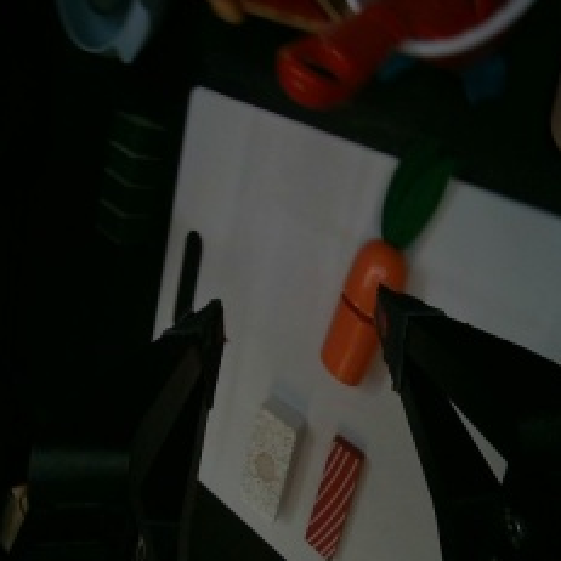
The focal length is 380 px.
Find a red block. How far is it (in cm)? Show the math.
Position in the image: (336, 496)
Edges: (318, 493), (350, 503)
Size in the image = √((350 − 318)² + (503 − 493)²) = 34 px
Real size ≈ 2.6 cm
Depth = focal length × real size ÷ size in the image = 380 × 2.6 ÷ 34 = 29.1 cm
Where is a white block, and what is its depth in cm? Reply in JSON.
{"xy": [273, 443], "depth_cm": 31.2}
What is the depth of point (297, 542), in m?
0.33
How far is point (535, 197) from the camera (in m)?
0.24
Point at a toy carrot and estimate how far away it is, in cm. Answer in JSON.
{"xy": [358, 312], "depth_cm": 25.9}
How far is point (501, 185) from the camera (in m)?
0.25
